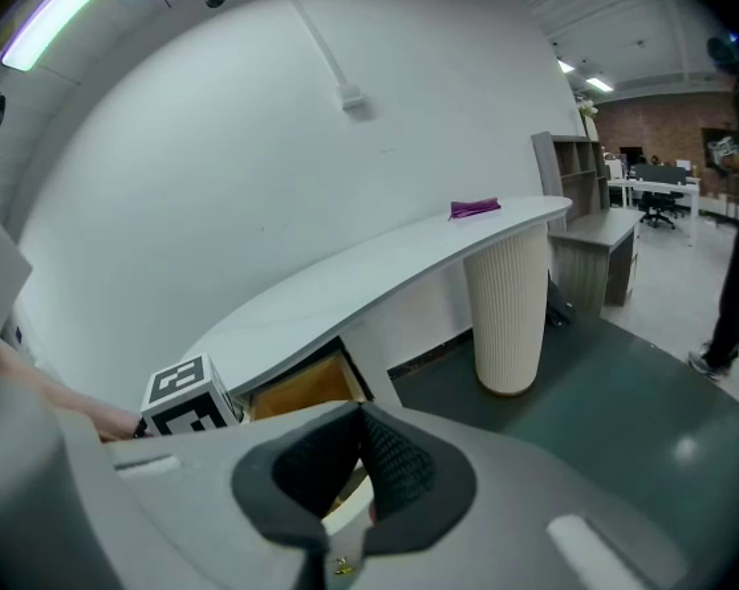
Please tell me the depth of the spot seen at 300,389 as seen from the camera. 0.410 m.
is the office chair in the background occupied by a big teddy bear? no
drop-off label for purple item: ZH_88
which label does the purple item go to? The purple item goes to ZH_88.
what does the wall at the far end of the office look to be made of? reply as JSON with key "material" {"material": "brick"}
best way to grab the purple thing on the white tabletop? pinch it gently from above
